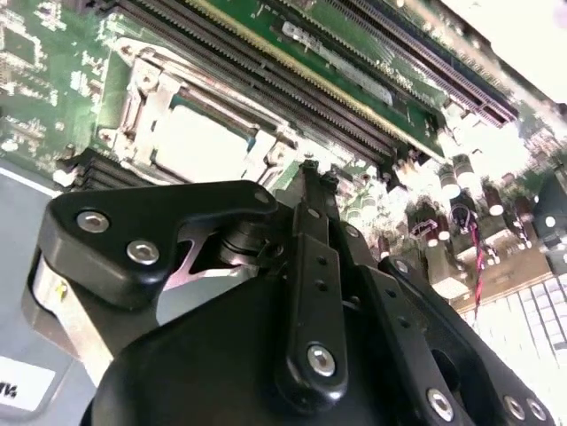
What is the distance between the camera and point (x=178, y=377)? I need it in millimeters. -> 56 millimeters
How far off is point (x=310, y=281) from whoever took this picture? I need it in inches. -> 3.2 inches
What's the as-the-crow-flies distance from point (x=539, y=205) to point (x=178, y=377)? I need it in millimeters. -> 185 millimeters
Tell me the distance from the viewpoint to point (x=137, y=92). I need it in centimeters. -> 16.0 centimeters
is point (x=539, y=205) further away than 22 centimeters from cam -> no
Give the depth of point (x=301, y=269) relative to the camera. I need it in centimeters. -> 8.4 centimeters
